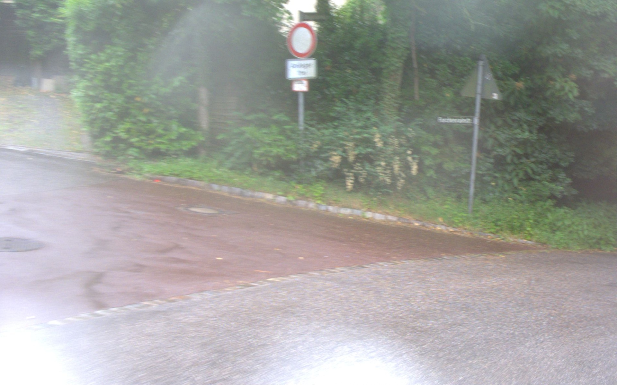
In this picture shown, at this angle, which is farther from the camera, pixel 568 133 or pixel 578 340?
pixel 568 133

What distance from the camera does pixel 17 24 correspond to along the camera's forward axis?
26.8 meters

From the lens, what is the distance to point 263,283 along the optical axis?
38.0 feet

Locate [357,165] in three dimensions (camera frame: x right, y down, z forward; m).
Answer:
(0.86, -0.38, 18.35)

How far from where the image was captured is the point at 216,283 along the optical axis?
1125 cm

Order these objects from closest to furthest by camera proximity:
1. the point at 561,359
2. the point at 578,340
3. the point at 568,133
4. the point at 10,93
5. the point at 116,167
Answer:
the point at 561,359, the point at 578,340, the point at 116,167, the point at 568,133, the point at 10,93

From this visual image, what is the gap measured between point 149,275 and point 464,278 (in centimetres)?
413

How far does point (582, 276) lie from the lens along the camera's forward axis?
49.9ft

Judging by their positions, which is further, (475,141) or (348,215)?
(475,141)

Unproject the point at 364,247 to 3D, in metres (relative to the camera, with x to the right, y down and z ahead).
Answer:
(0.78, 0.79, 14.82)

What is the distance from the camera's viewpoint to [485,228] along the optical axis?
60.7ft

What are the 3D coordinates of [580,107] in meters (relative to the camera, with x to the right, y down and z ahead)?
(4.85, -1.43, 19.46)

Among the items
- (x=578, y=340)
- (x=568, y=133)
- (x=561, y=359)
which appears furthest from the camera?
(x=568, y=133)

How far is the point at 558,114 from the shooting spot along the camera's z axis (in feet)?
63.2

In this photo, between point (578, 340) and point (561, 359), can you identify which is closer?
point (561, 359)

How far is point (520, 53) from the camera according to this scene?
19719 mm

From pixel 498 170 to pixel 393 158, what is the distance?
2.61 m

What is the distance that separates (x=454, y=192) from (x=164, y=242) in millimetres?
7768

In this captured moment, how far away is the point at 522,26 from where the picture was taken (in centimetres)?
1919

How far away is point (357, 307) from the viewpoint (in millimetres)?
10604

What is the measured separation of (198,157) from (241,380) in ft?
39.7

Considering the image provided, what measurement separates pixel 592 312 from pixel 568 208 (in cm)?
1046

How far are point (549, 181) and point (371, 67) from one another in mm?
4118
